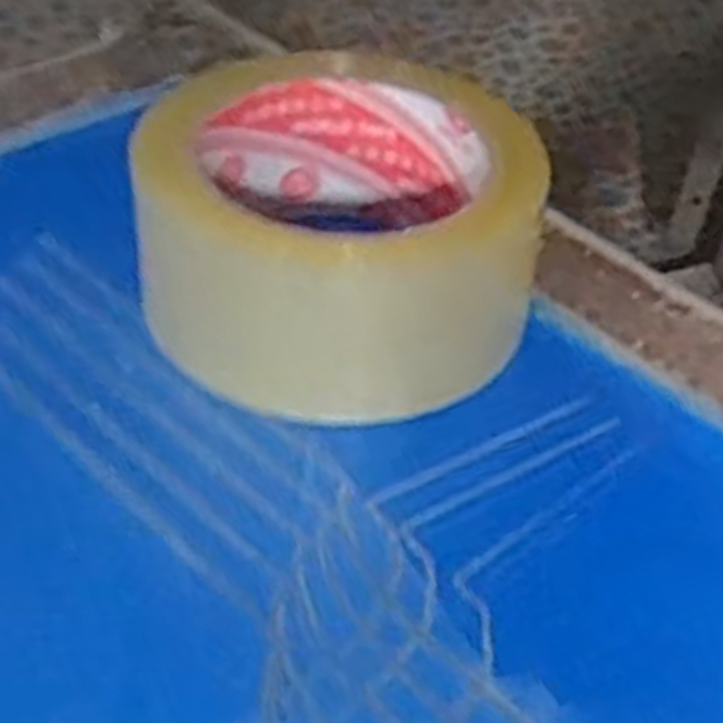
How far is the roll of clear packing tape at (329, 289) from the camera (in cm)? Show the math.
Edge pixels: (136, 233), (543, 233)
Real size ≈ 10.8 cm
Apparent size = 543 - 136 = 407 px
Focal length ≈ 1270 px
Depth = focal length · real size / apparent size = 1270 · 10.8 / 407 = 33.7 cm
